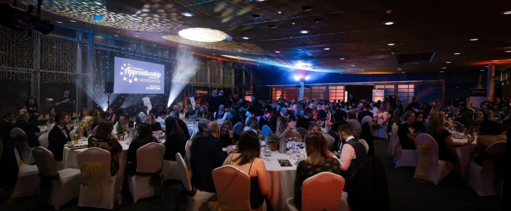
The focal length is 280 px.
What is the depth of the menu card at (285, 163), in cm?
368.4
